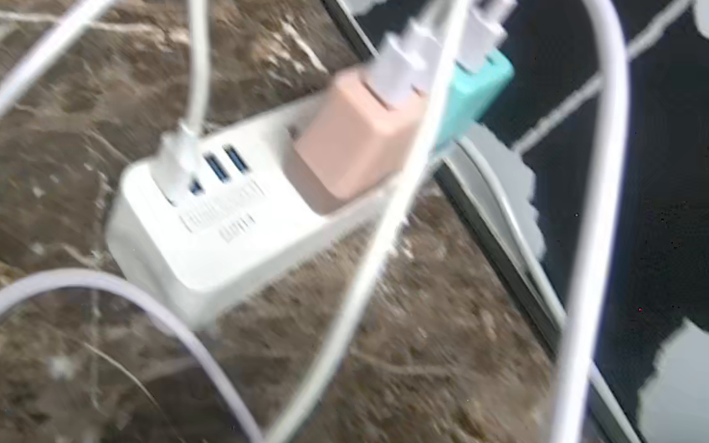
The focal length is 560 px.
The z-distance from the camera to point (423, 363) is 234 millimetres.
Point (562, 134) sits 341 millimetres from the camera.
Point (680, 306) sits 312 millimetres from the camera.
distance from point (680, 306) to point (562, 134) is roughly 94 millimetres
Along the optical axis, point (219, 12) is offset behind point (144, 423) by 121 millimetres.
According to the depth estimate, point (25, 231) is 177 millimetres from the camera.
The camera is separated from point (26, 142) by 194 millimetres.
